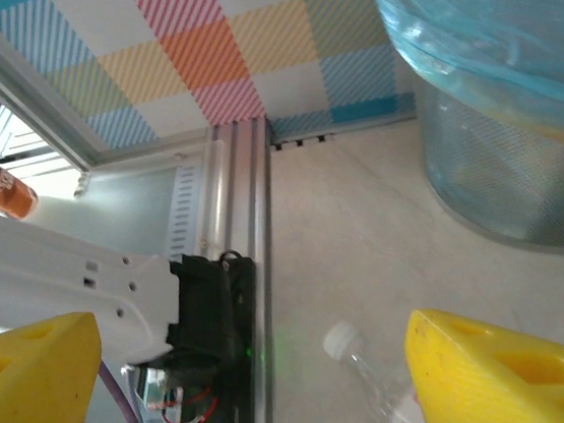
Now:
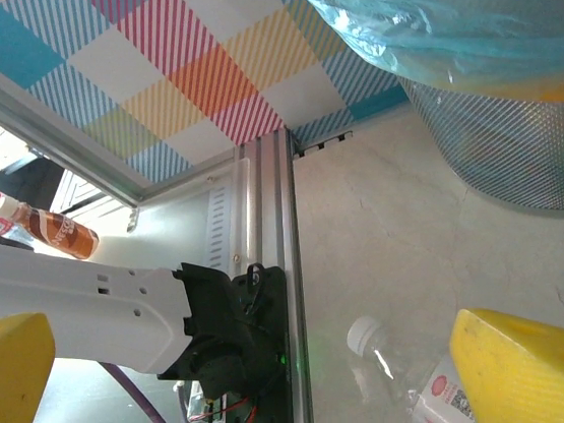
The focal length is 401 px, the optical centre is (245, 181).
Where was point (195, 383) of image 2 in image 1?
[153, 370]
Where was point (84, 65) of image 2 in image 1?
[67, 5]
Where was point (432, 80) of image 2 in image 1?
[486, 109]
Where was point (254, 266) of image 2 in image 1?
[229, 255]
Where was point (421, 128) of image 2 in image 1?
[403, 144]
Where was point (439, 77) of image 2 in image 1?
[496, 108]
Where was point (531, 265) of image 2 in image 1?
[494, 288]
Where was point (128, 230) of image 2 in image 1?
[75, 195]
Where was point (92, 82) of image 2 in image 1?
[71, 26]
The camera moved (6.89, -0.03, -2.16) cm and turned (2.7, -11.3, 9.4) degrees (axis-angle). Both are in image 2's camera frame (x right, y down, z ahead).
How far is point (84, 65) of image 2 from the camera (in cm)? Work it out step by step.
Same point in image 1: (67, 5)
Lens distortion: small
Without the rotation = (67, 5) rotated by (-2.7, 11.3, -9.4) degrees = (135, 61)
Shift in x = 135 - 84 = 51 px
Pixels from centre = 135 - 245 = -110 px
Depth = (focal length * move right - pixels from centre * move ahead) / shift = (401 * 6.89 - (-110) * (-2.16)) / 51 = (2762.89 - 237.6) / 51 = 2525.29 / 51 = 49.5 cm
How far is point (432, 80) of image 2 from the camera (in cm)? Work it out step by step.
Same point in image 1: (486, 109)
Lens distortion: small
Without the rotation = (486, 109) rotated by (-2.7, 11.3, -9.4) degrees = (589, 68)
Shift in x = 589 - 432 = 157 px
Pixels from centre = 589 - 245 = 344 px
Depth = (focal length * move right - pixels from centre * move ahead) / shift = (401 * 6.89 - 344 * (-2.16)) / 157 = (2762.89 - (-743.04)) / 157 = 3505.93 / 157 = 22.3 cm
